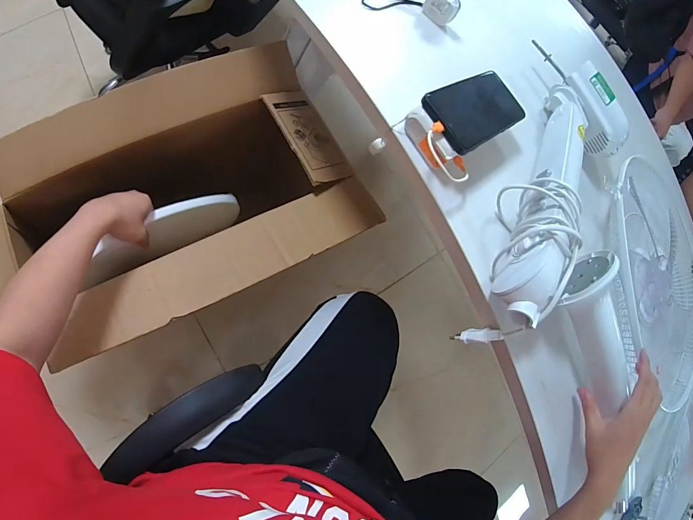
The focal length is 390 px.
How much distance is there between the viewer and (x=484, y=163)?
0.453m

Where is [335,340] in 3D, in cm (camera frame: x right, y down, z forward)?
(-1.4, 12.4, 59.1)

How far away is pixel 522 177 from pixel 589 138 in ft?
0.595

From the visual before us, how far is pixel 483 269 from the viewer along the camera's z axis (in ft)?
1.369

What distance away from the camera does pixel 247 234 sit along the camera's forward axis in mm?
595

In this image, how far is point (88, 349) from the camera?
44.1cm

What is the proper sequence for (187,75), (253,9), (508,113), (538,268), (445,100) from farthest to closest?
(253,9) > (187,75) > (508,113) > (445,100) > (538,268)

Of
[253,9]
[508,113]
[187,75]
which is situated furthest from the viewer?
[253,9]

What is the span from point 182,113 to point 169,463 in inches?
21.65

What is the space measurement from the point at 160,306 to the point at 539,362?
0.517 meters

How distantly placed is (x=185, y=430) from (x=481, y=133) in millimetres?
518

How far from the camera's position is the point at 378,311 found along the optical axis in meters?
0.673

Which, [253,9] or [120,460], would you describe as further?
[253,9]

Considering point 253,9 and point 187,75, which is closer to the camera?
point 187,75

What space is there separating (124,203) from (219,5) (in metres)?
0.617

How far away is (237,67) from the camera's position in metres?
0.603

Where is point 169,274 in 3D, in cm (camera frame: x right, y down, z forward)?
(-26.1, 2.5, 53.1)

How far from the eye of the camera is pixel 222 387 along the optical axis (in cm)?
49.6

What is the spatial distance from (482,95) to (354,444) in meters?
0.536

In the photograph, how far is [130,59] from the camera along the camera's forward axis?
2.113ft

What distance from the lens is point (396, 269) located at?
1257 millimetres

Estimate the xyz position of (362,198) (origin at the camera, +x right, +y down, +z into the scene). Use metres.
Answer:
(0.029, -0.107, 0.674)
